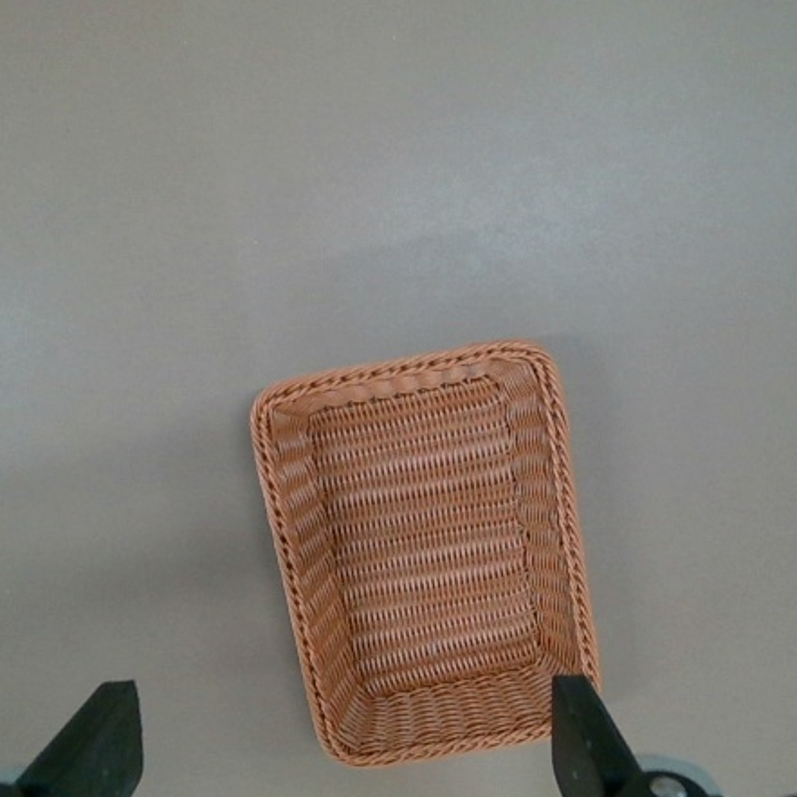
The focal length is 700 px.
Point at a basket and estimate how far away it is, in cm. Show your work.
Location: (415, 473)
Opposite edges: (397, 360), (468, 751)
Size in pixels = sqrt((468 - 397)**2 + (751 - 360)**2) = 397 px
True size ~ 33.7 cm
Depth = focal length * true size / size in pixels = 700 * 33.7 / 397 = 59.4 cm
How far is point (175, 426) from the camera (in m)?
0.608
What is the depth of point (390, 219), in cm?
57.4
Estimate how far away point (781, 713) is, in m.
0.648
